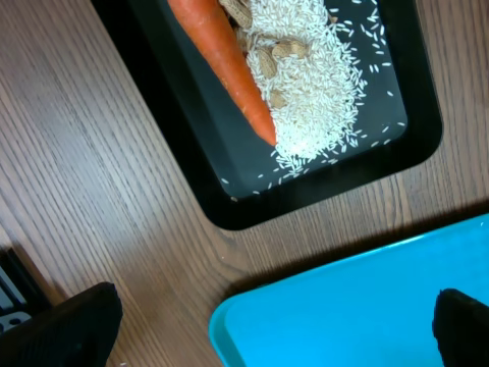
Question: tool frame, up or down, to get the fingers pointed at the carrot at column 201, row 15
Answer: Up

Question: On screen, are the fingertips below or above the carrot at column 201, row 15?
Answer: Below

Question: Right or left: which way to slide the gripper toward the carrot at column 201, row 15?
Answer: Left

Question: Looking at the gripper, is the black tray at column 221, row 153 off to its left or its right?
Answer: Left

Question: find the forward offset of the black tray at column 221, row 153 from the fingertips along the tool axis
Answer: 190 millimetres

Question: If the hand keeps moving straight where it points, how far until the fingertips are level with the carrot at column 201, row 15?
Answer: 171 millimetres

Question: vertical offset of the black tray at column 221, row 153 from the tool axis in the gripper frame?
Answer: Down 27 millimetres

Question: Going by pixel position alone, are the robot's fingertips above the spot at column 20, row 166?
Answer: No

